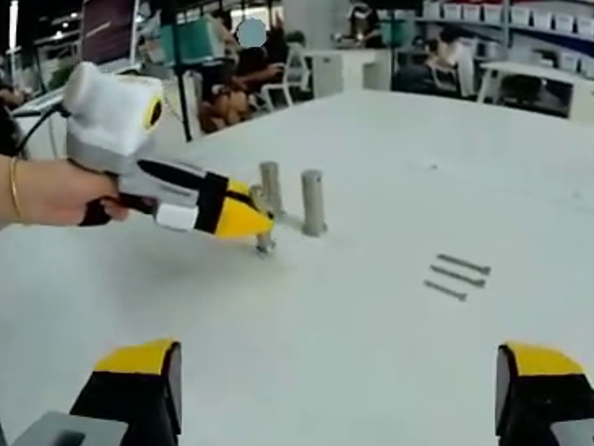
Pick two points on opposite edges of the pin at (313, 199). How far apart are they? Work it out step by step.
True size: about 6.8 cm
Edges: (312, 169), (315, 235)
Apparent size = sqrt((315 - 312)^2 + (235 - 169)^2) = 66 px
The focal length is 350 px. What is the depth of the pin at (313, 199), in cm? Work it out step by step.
Distance from the camera = focal length * true size / apparent size = 350 * 6.8 / 66 = 36.1 cm
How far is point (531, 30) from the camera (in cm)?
395.4
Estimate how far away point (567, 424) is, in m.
0.070
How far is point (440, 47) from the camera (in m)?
4.204
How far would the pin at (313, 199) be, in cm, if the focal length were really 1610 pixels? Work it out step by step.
Distance from the camera = focal length * true size / apparent size = 1610 * 6.8 / 66 = 165.9 cm
